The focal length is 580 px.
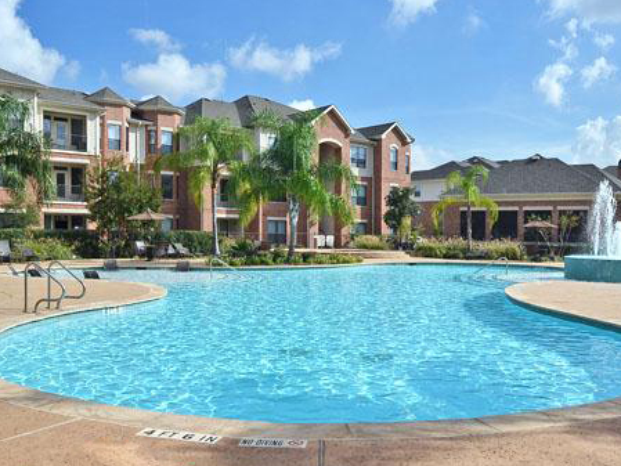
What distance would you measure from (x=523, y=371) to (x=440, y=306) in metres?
6.48

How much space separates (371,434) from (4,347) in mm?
7631

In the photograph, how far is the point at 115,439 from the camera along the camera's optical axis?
4978mm

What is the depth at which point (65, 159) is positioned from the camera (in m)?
37.0

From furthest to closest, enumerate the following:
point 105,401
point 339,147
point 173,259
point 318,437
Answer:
point 339,147, point 173,259, point 105,401, point 318,437

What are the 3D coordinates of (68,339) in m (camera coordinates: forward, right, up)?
(11.12, -4.53, -2.01)

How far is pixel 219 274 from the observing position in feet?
77.7

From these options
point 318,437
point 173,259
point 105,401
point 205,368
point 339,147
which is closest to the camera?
point 318,437

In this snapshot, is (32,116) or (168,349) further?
(32,116)

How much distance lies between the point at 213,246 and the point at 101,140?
12363 millimetres

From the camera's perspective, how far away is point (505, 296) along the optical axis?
16.6 metres

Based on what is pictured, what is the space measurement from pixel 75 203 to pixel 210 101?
13764mm

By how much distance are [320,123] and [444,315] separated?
89.0 feet

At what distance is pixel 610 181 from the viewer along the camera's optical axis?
42.4m

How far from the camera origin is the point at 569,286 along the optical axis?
17.9m

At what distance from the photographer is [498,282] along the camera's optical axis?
69.2 ft

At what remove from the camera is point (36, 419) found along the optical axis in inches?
218

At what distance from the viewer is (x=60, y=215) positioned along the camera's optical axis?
3791cm

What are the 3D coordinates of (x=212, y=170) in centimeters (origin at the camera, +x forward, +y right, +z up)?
(3228, -538, 342)

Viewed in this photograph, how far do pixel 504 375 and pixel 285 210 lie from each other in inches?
1425

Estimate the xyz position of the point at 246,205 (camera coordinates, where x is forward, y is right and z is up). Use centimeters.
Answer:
(3053, -331, 144)

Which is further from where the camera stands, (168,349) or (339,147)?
(339,147)
